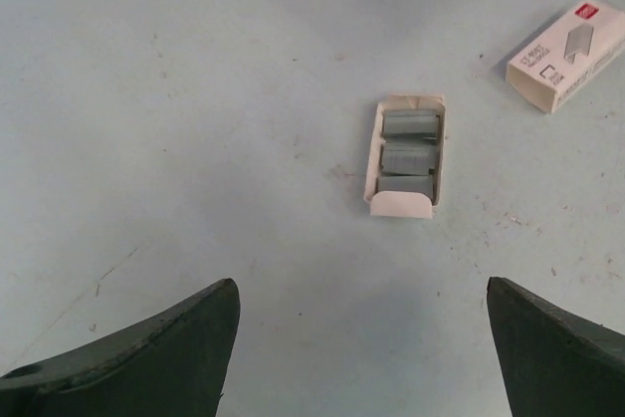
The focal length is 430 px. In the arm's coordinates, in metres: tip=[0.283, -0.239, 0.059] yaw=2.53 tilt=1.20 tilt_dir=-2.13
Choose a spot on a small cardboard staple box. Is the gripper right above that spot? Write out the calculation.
Small cardboard staple box: pixel (586, 37)
Where the gripper would land: (379, 309)
Offset right in the picture: about 0.104 m
Offset up in the picture: about 0.124 m
Picture right, in the arm's axes = (cos(yaw), sin(yaw)) = (cos(2.53), sin(2.53)) = (-0.819, 0.574)
Picture up, in the arm's axes = (-sin(yaw), cos(yaw)) = (-0.574, -0.819)
Move = offset right * picture right + offset up * picture up = 0.104 * (-0.819, 0.574) + 0.124 * (-0.574, -0.819) = (-0.156, -0.042) m
New position = tip + move = (0.283, -0.239) + (-0.156, -0.042) = (0.127, -0.281) m
Distance to move = sqrt((-0.156)^2 + (-0.042)^2) = 0.162 m
Lined up (within 0.02 m)? 0.162 >= 0.02, so no
